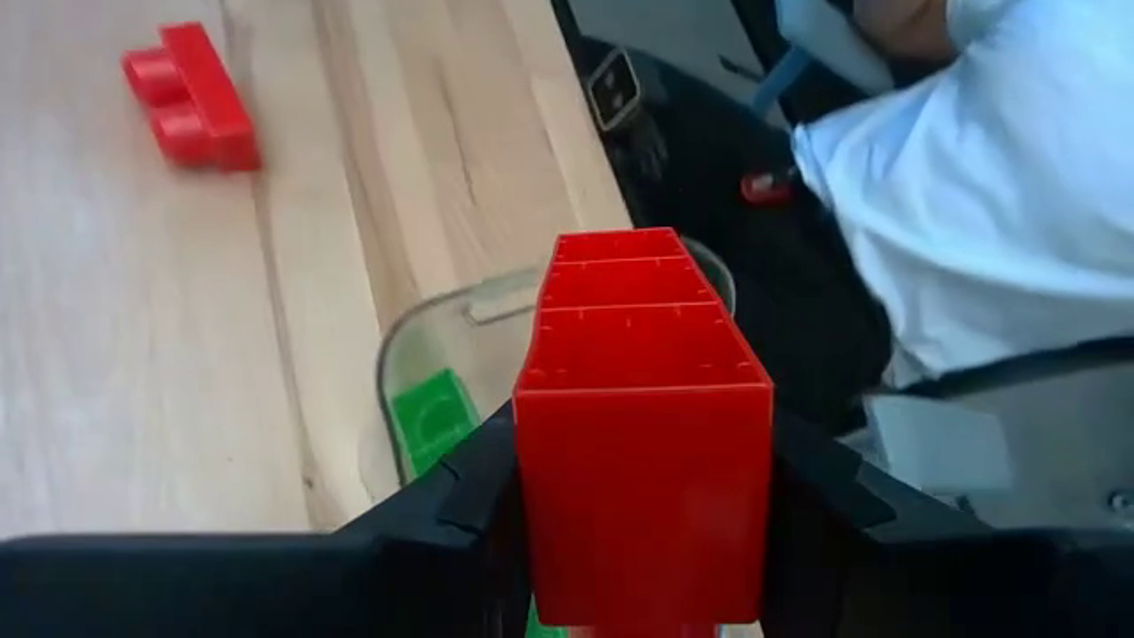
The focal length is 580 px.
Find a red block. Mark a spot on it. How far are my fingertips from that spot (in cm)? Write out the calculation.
Where the fingertips would meet: at (624, 425), depth ≈ 11.0 cm
Red block: at (174, 71), depth ≈ 26.2 cm
Ahead = object depth - fingertip depth = 26.2 - 11.0 = 15.2 cm
Right of the fingertips ≈ -19.4 cm
Down from the fingertips ≈ -13.6 cm
Distance = √(ahead² + right² + down²) = √(15.2² + (-19.4)² + (-13.6)²) = 28.1 cm
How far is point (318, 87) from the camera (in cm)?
32.4
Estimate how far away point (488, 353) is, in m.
0.31
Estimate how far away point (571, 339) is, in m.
0.09
